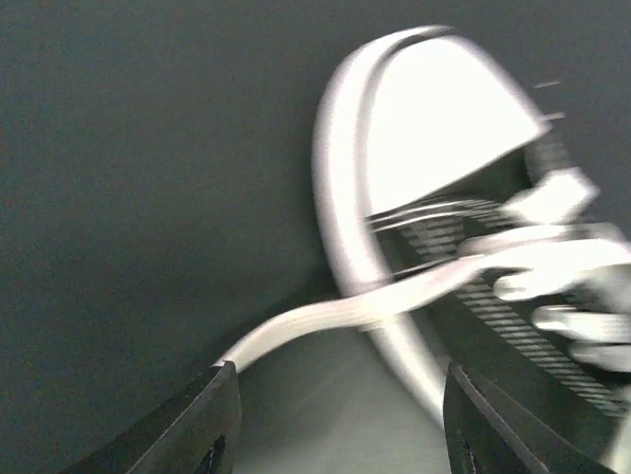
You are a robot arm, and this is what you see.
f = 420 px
gripper advance to level with the black sneaker at [455, 200] (millimeters): 49
claw alignment to the black sneaker at [455, 200] (millimeters): right by 34, then up by 29
